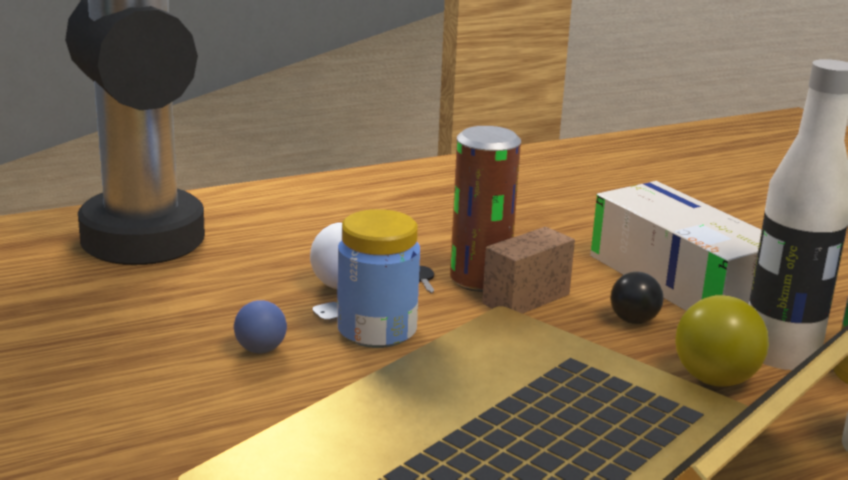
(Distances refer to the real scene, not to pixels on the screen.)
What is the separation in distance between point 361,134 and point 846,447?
314.3cm

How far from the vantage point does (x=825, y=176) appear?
81.8cm

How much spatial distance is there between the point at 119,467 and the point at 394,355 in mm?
231

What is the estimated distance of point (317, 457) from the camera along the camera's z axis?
726 millimetres

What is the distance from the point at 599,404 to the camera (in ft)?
2.607

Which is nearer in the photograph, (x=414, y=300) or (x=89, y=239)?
(x=414, y=300)

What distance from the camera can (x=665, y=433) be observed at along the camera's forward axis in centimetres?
76.4

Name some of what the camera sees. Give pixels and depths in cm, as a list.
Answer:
- jar (378, 278): 85.1 cm

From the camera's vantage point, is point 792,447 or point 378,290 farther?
point 378,290

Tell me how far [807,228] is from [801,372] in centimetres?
35.0

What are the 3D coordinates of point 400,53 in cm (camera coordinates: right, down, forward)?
(-9.9, -78.7, 483.1)

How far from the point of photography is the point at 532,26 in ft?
6.797

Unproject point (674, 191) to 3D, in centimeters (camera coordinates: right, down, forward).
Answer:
(22.8, -4.4, 104.1)

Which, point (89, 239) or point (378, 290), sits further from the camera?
point (89, 239)

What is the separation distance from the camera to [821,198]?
0.820 metres

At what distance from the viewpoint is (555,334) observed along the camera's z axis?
2.913 feet

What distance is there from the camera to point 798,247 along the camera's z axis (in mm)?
837

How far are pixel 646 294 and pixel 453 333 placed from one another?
0.522ft
